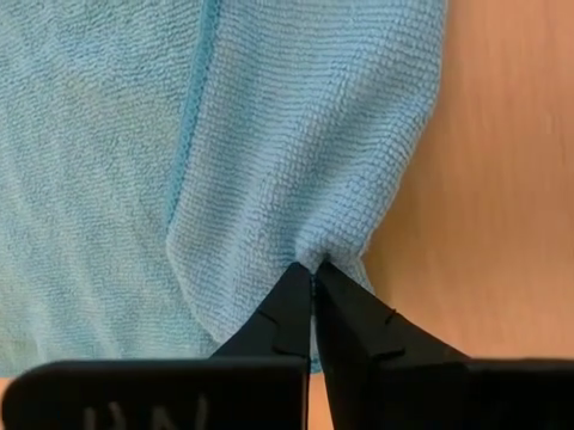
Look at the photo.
- Is it the case that the point at (54, 286) lies farther from the camera than the point at (331, 250)?
- Yes
- What's the depth to the point at (148, 183)?
- The z-distance from the camera to the point at (148, 183) is 14.6 cm.
- Checking: how far is the point at (217, 268) from the point at (176, 379)?
- The Euclidean distance from the point at (217, 268) to the point at (176, 379) measures 10.5 cm.
